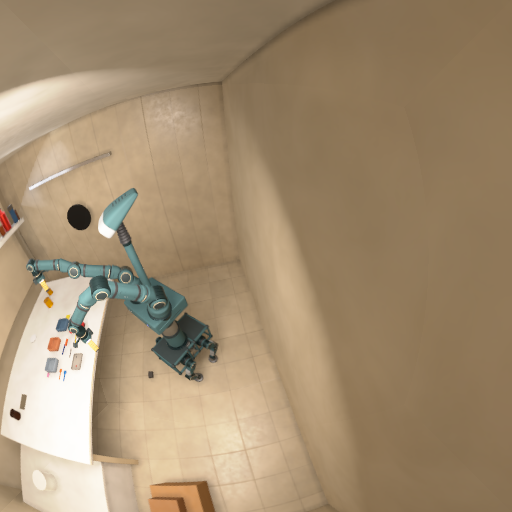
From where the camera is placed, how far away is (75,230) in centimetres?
221.8

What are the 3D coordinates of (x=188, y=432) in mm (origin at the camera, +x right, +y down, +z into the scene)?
(-604, 1580, 1456)

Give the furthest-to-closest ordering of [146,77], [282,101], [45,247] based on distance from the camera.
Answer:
[45,247] > [146,77] > [282,101]

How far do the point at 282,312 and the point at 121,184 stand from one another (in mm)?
2224

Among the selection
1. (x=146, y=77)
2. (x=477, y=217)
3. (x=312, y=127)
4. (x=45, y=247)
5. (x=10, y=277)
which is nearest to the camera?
(x=477, y=217)

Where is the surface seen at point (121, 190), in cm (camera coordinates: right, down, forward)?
(-157.1, -76.5, 215.7)

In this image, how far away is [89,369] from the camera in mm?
1184

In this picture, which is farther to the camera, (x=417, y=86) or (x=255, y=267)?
(x=255, y=267)

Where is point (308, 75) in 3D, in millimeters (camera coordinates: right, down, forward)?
(144, -496, 449)

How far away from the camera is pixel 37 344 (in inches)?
49.31

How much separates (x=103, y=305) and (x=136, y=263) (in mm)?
1010

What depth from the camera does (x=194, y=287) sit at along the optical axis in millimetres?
2862

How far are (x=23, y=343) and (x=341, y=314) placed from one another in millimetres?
2841

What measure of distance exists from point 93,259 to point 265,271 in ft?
8.495

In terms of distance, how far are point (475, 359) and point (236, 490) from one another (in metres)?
2.005

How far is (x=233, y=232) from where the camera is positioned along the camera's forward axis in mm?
2954

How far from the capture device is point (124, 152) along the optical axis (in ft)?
6.270

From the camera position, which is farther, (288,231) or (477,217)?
(288,231)

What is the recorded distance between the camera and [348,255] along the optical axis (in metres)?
0.522

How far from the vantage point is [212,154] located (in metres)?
2.235

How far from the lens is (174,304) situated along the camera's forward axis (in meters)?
1.318

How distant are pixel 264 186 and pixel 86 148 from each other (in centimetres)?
215.7

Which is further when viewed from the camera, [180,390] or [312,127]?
[180,390]
